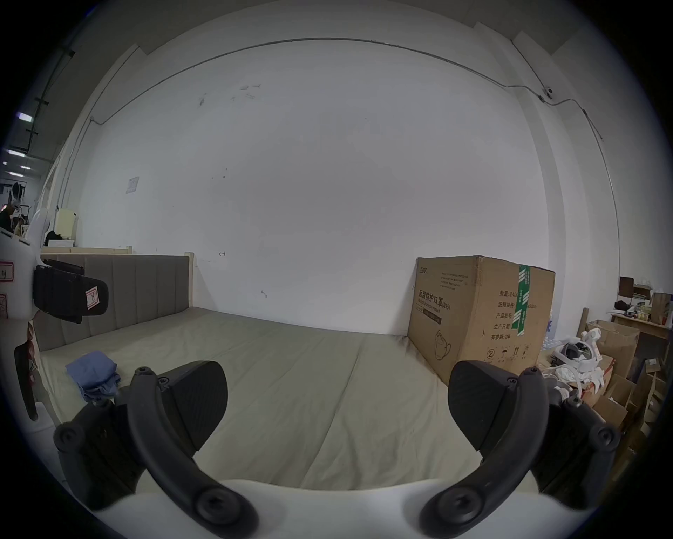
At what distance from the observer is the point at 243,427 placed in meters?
0.342

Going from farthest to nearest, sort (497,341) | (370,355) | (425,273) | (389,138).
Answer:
(389,138), (425,273), (370,355), (497,341)

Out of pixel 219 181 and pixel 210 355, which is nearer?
pixel 210 355

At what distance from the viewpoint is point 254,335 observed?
0.922 metres

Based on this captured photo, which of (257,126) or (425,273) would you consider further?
(257,126)

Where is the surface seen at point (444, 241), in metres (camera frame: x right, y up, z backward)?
(0.700, 0.185, -1.159)

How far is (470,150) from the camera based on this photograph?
3.622ft

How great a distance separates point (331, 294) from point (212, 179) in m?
1.171

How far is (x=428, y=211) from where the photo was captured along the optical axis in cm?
115.3

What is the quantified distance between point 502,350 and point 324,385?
694mm

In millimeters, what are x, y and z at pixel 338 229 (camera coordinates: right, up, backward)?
(13, 243, -1176)

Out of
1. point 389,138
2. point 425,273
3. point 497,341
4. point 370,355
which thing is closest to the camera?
point 497,341

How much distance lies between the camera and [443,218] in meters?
1.151

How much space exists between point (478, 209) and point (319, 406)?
1485 millimetres

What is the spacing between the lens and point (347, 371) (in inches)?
27.53

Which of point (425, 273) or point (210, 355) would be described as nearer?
point (210, 355)

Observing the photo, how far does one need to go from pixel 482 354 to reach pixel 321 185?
3.968 ft

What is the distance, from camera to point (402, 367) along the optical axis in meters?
0.750

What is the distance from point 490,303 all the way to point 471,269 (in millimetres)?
144

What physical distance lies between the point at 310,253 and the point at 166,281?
930mm

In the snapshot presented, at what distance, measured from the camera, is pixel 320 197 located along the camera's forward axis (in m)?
1.168

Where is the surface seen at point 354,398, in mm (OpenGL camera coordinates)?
(57, -397, -531)

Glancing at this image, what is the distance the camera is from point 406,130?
1.122 meters
